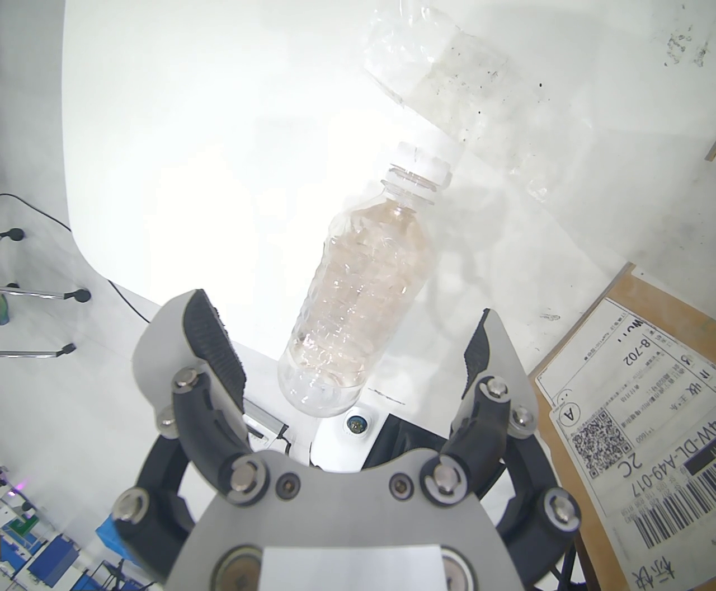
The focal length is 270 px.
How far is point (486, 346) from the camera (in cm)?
10.5
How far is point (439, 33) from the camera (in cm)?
13.5
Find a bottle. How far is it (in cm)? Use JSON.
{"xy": [378, 255], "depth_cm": 15.2}
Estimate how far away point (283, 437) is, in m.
1.322
